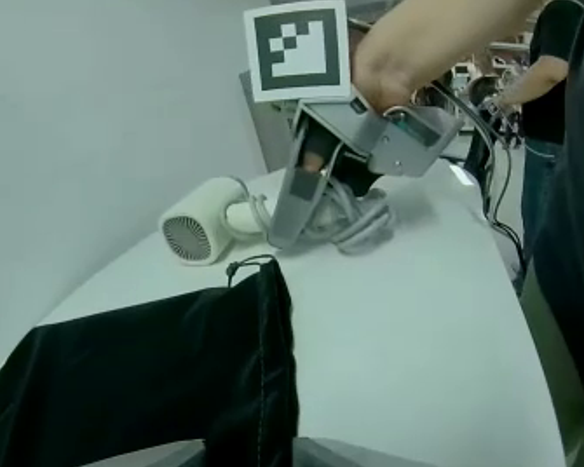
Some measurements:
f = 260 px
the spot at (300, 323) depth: 191 mm.
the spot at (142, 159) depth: 550 mm.
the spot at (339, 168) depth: 240 mm.
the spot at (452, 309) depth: 177 mm.
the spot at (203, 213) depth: 269 mm.
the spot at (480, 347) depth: 145 mm.
